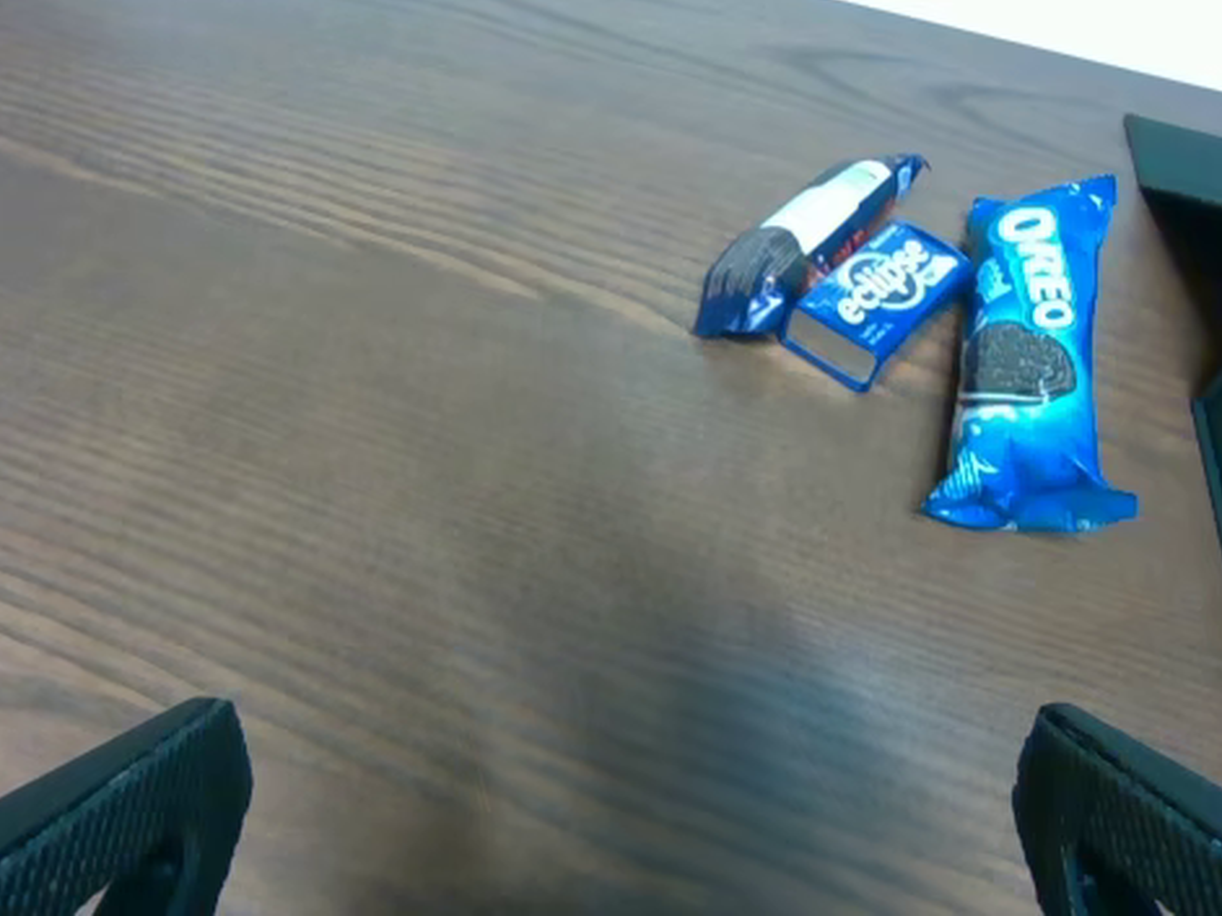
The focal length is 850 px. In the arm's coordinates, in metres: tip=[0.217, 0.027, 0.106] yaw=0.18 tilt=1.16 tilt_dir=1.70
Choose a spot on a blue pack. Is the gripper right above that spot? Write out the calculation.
Blue pack: pixel (1023, 359)
Where the gripper would land: below the picture
Offset right in the picture ≈ 0.137 m
Offset up in the picture ≈ 0.160 m
Picture right, in the arm's axes = (cos(yaw), sin(yaw)) = (cos(0.18), sin(0.18)) = (0.984, 0.179)
Picture up, in the arm's axes = (-sin(yaw), cos(yaw)) = (-0.179, 0.984)
Move = offset right * picture right + offset up * picture up = 0.137 * (0.984, 0.179) + 0.160 * (-0.179, 0.984) = (0.106, 0.182) m
Goal = tip + move = (0.217, 0.027) + (0.106, 0.182) = (0.323, 0.209) m
Length of the move = sqrt(0.106^2 + 0.182^2) = 0.211 m
Lined up (within 0.02 m)? 0.211 >= 0.02, so no
